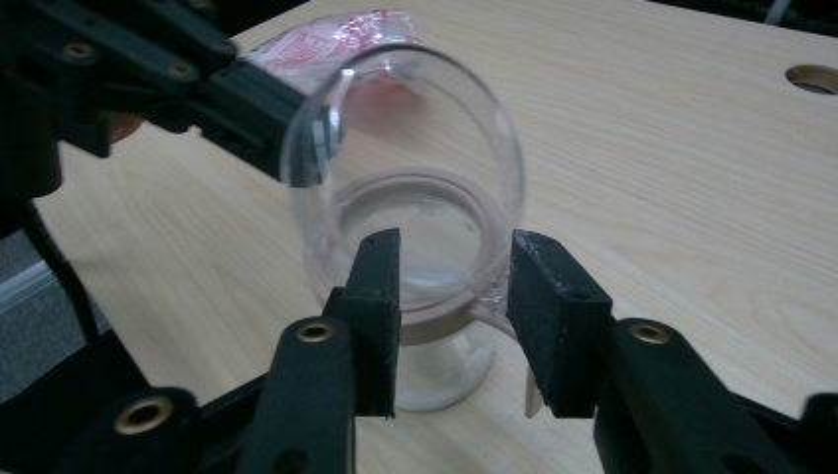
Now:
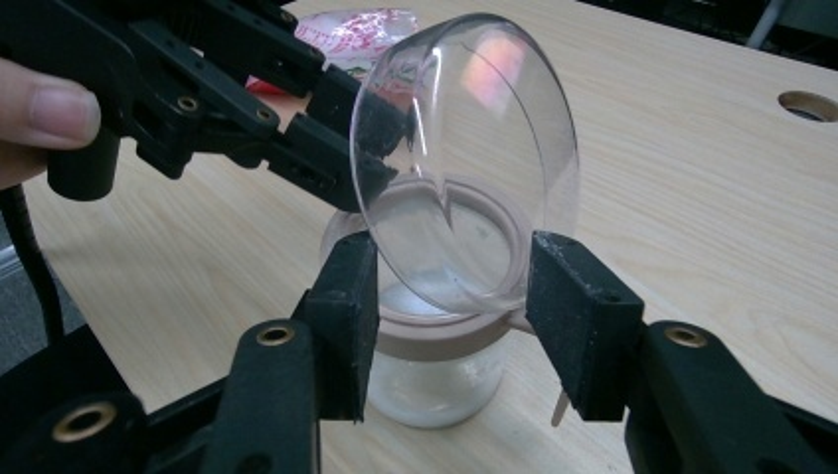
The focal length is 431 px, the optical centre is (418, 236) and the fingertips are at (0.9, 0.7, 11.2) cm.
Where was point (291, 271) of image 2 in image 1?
[297, 270]
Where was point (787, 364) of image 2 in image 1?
[786, 343]
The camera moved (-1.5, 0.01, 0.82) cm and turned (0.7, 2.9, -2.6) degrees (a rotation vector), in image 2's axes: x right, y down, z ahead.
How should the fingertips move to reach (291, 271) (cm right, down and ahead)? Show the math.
In image 1: (297, 270)
Lens distortion: small
Without the rotation = (297, 270) rotated by (-0.7, -2.9, 2.6) degrees = (271, 270)
Parallax in x = 271 - 291 = -20 px
Pixels from centre = 271 - 418 = -147 px
Depth = (focal length · move right - pixels from centre · move ahead) / parallax = (431 · (-1.5) - (-147) · 0.82) / (-20) = (-646.5 - (-120.54)) / (-20) = -525.96 / (-20) = 26.3 cm
Right of the camera = (x - centre x) · depth / focal length = (291 - 418) · 26.3 / 431 = -7.7 cm
Down from the camera = (y - centre y) · depth / focal length = (271 - 236) · 26.3 / 431 = 2.1 cm
Offset = (right, down, depth) - fingertips = (-7.7, 2.1, 26.3) - (0.9, 0.7, 11.2) = (-8.6, 1.4, 15.1) cm
Is that point where the fingertips would close? no
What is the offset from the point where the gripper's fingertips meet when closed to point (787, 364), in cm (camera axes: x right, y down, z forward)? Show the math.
In image 1: (786, 343)
Lens distortion: small
Without the rotation = (786, 343) rotated by (-0.7, -2.9, 2.6) degrees = (746, 360)
Parallax in x = 746 - 787 = -41 px
Pixels from centre = 746 - 418 = 328 px
Depth = (focal length · move right - pixels from centre · move ahead) / parallax = (431 · (-1.5) - 328 · 0.82) / (-41) = (-646.5 - 268.96) / (-41) = -915.46 / (-41) = 22.3 cm
Right of the camera ≈ 19.3 cm
Down from the camera ≈ 6.7 cm
Offset = (right, down, depth) - fingertips = (19.3, 6.7, 22.3) - (0.9, 0.7, 11.2) = (18.4, 6.0, 11.1) cm
Is that point where the fingertips would close? no
